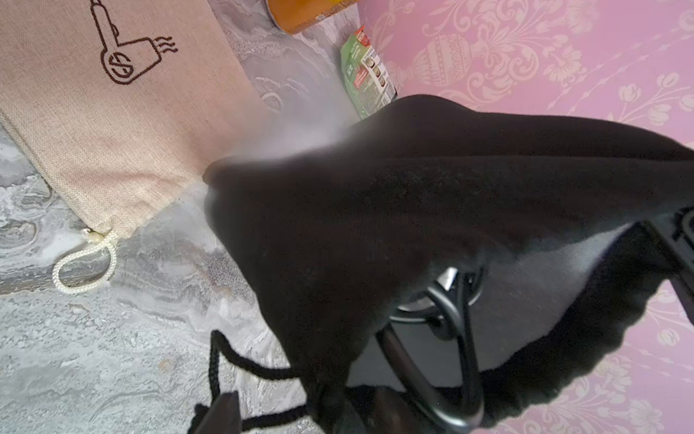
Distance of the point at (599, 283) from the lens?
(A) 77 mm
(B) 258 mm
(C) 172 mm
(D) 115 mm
C

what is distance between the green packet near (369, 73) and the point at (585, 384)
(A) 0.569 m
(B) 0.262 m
A

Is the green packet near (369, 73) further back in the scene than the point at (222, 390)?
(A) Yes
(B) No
A

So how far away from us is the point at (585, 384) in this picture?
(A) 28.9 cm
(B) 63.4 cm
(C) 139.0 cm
B

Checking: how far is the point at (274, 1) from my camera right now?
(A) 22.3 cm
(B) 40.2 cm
B

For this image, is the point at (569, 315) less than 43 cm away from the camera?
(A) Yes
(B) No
A

